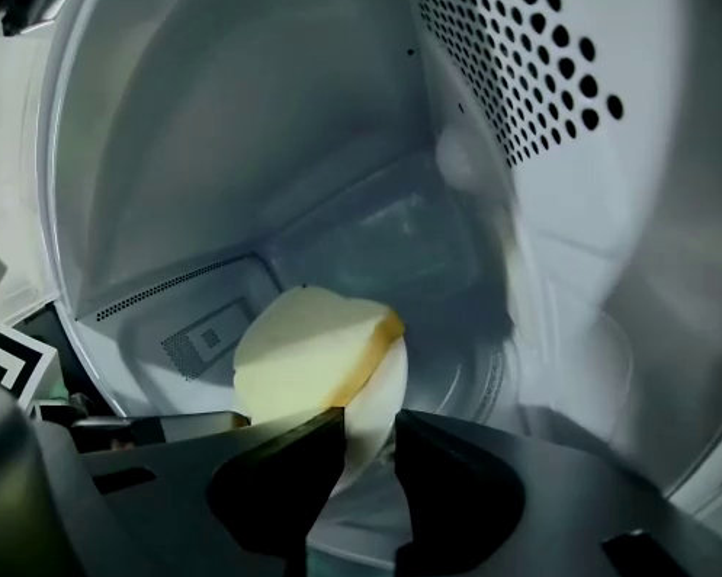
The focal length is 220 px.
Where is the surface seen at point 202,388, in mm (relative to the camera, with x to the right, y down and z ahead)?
(-186, 114, 212)

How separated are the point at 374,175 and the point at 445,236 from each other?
4.25 inches

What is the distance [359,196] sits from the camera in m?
0.255

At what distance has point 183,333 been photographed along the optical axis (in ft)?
0.708

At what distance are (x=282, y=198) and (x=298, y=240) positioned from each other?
8.2 centimetres

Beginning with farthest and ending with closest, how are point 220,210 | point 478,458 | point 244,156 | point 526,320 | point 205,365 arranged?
point 205,365 → point 220,210 → point 244,156 → point 526,320 → point 478,458

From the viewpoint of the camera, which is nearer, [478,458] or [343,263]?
[478,458]

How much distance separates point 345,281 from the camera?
1.000 feet

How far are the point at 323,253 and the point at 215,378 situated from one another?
0.212 meters

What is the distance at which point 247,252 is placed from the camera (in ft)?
0.999

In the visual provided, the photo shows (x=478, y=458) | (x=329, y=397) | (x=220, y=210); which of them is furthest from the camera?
(x=220, y=210)

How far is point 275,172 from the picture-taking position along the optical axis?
0.593ft

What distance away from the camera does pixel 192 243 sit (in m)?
0.198

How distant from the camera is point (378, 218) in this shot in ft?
0.851

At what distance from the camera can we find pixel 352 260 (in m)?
0.292

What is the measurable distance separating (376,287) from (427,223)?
0.105 metres

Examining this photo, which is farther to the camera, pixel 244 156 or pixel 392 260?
pixel 392 260

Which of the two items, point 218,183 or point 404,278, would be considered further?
point 404,278

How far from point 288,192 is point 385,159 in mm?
110

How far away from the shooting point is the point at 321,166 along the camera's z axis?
20.1 centimetres

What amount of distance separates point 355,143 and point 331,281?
0.182 meters

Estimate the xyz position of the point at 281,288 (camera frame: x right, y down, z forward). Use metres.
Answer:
(-0.126, -0.001, 0.337)

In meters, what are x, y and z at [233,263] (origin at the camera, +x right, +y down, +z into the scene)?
(-0.179, -0.036, 0.286)
